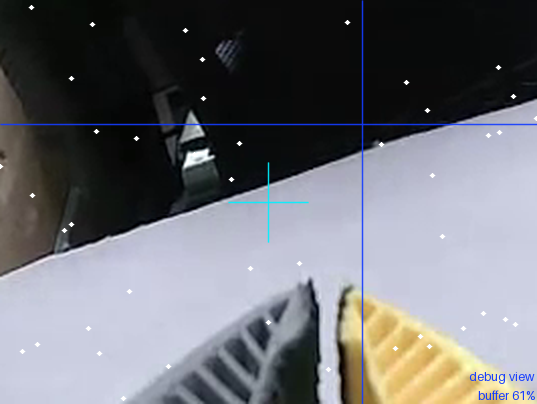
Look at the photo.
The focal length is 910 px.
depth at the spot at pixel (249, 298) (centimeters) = 37.9
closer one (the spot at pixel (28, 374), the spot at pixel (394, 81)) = spot at pixel (28, 374)
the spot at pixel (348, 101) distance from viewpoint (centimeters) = 63.1
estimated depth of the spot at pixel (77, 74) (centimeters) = 146.9
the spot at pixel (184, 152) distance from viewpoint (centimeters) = 70.0
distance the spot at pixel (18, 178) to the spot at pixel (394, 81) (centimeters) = 68.5
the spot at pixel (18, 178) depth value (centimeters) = 118.0
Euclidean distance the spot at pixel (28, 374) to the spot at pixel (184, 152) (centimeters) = 33.4
